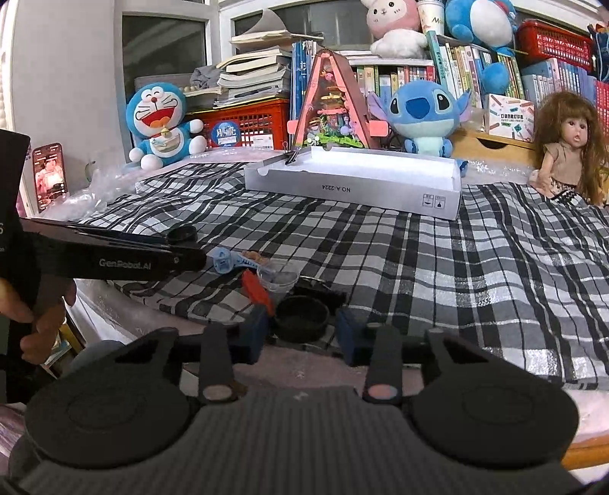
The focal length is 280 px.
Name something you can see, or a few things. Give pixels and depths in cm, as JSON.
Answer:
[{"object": "small black cup", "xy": [302, 318], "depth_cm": 15.0}]

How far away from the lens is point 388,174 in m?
0.457

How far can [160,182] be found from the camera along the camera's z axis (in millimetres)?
498

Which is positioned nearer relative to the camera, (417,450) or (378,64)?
(417,450)

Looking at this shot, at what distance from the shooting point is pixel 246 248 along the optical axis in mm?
266

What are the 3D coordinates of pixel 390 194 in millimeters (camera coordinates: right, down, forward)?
(104, -56, 318)

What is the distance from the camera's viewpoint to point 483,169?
0.502m

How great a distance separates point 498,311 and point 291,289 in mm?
145

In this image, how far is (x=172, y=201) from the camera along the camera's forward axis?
377mm

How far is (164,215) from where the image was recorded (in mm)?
337

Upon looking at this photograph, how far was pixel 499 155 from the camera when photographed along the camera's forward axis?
49.6cm

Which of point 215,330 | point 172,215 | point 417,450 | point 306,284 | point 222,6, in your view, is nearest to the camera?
point 417,450

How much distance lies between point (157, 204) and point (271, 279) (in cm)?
25.5

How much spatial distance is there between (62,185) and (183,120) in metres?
0.408

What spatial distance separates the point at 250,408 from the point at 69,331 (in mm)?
1114

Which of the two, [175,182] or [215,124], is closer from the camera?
[175,182]

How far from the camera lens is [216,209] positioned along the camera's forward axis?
0.348 meters

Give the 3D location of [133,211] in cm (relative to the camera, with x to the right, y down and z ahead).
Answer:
(-25.5, -4.7, 37.4)
